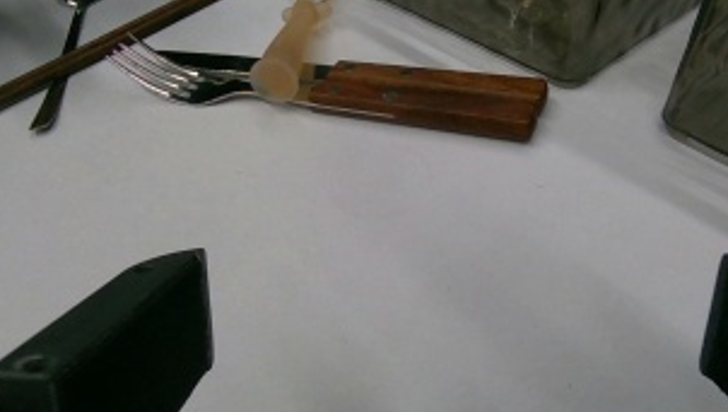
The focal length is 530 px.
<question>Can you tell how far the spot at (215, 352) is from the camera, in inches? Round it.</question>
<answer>6 inches</answer>
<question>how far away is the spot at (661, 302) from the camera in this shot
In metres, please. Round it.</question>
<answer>0.15 metres</answer>
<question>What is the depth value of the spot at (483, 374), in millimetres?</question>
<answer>145 millimetres</answer>
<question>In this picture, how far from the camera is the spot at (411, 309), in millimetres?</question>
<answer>163 millimetres</answer>
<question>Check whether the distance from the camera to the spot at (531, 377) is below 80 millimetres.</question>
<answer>No</answer>
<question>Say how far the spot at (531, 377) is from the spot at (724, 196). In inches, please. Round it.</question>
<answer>4 inches</answer>
